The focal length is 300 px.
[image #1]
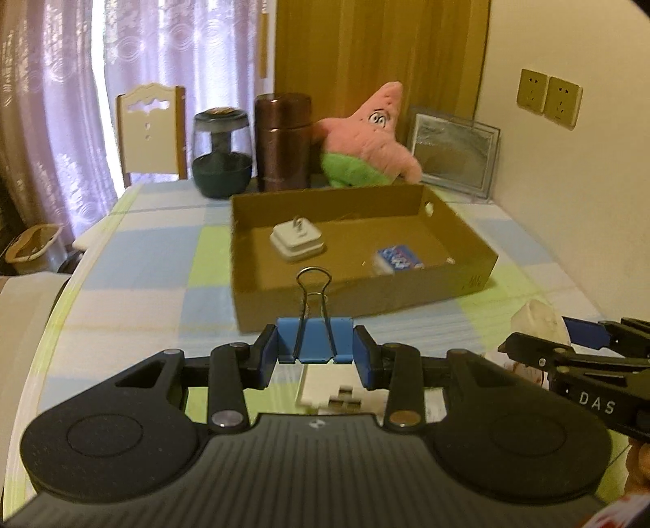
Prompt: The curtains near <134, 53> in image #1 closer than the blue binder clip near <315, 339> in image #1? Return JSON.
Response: {"value": false}

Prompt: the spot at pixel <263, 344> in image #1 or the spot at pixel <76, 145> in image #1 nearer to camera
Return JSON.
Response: {"value": "spot at pixel <263, 344> in image #1"}

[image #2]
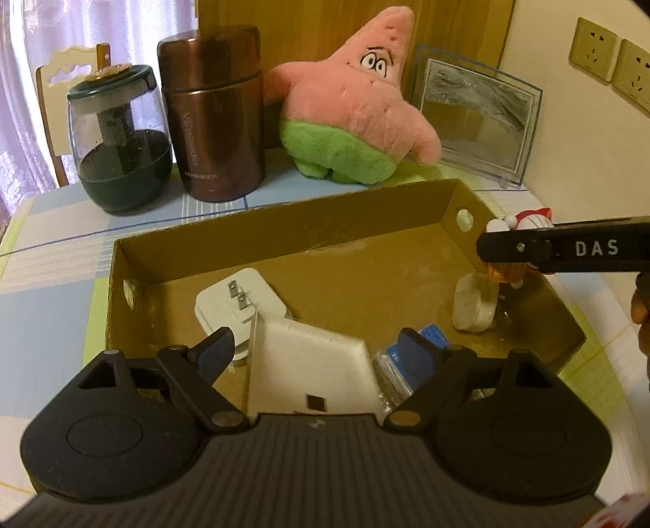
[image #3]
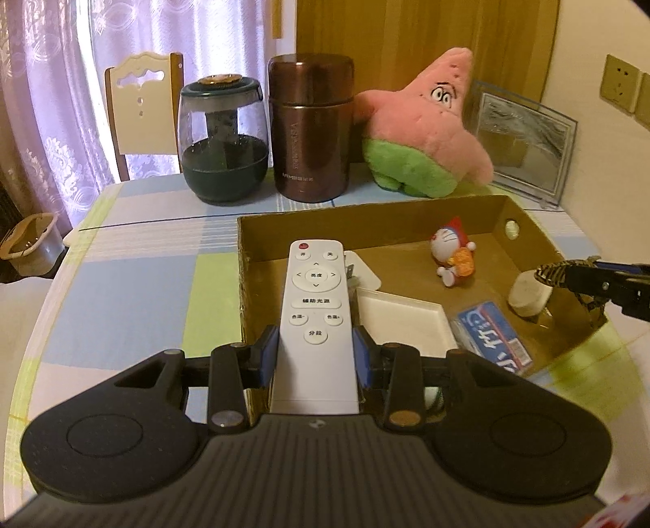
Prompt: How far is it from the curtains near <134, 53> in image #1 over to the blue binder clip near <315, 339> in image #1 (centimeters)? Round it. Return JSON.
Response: {"value_cm": 155}

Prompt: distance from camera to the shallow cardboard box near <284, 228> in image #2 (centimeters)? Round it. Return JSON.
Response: {"value_cm": 26}

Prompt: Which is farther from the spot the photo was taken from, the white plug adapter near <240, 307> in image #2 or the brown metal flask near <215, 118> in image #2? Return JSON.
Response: {"value": "brown metal flask"}

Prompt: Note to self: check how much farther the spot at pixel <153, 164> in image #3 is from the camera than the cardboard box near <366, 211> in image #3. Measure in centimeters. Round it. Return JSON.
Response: {"value_cm": 84}

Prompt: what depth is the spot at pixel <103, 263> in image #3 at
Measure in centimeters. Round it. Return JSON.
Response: {"value_cm": 31}

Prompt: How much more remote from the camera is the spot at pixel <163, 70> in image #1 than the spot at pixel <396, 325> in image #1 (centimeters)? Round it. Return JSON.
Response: {"value_cm": 71}

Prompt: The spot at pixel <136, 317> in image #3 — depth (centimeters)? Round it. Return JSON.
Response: {"value_cm": 26}

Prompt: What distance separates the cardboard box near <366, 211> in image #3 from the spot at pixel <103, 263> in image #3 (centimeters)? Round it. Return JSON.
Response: {"value_cm": 32}

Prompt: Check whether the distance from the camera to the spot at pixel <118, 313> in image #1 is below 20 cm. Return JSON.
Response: {"value": false}

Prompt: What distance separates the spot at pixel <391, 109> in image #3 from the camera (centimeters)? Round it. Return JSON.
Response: {"value_cm": 37}

